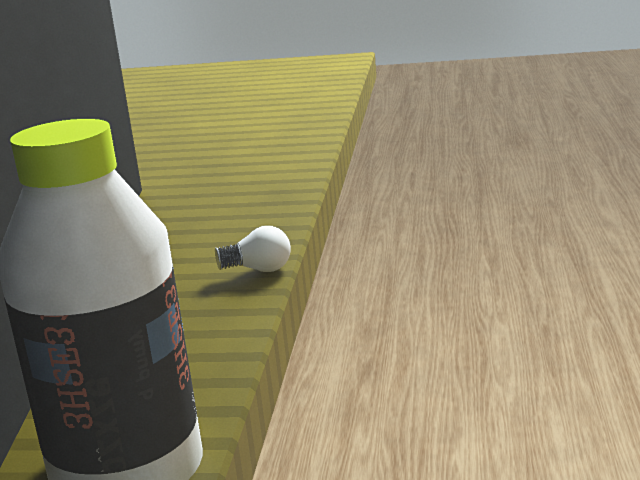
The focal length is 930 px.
Depth check: is the bulb at (x=256, y=251) in front of the bottle at (x=96, y=314) from the camera's point of view? Write 1 for yes and 0 for no.
=> 0
In this picture, how far from the camera is the spot at (x=389, y=342)? [m]
=> 2.009 m
quick check: the spot at (x=88, y=158) or the spot at (x=374, y=330) closer to cam?
=> the spot at (x=88, y=158)
Tell me how far into the scene the spot at (x=274, y=354) sits, measured from the camera. [m]
=> 0.413 m
